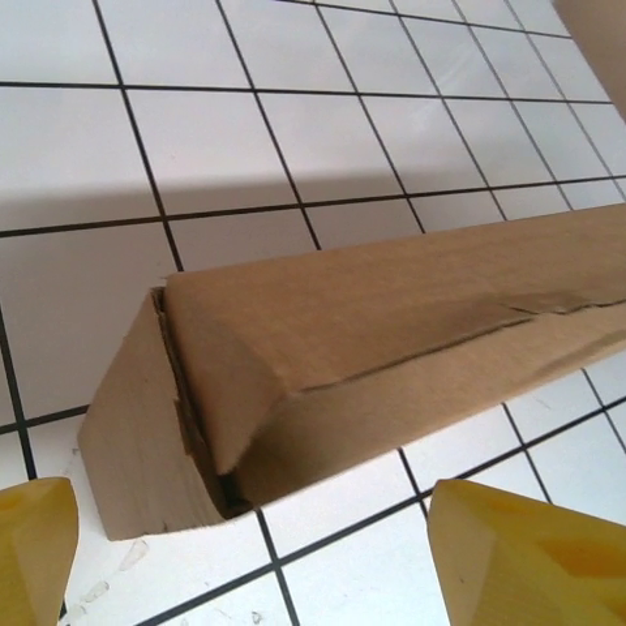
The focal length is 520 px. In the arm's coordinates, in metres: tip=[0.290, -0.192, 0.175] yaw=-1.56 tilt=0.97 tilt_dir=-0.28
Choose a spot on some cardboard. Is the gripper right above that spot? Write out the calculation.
Cardboard: pixel (316, 361)
Going straight down, the gripper lands at: (241, 506)
Offset right in the picture ~ 0.000 m
Offset up in the picture ~ 0.019 m
Picture right, in the arm's axes = (cos(yaw), sin(yaw)) = (cos(-1.56), sin(-1.56)) = (0.011, -1.000)
Picture up, in the arm's axes = (-sin(yaw), cos(yaw)) = (1.000, 0.011)
Move = offset right * picture right + offset up * picture up = 0.000 * (0.011, -1.000) + 0.019 * (1.000, 0.011) = (0.019, 0.000) m
New position = tip + move = (0.290, -0.192) + (0.019, 0.000) = (0.309, -0.192) m
Distance to move = sqrt(0.019**2 + 0.000**2) = 0.019 m
Lined up (within 0.02 m)? 0.019 < 0.02, so yes
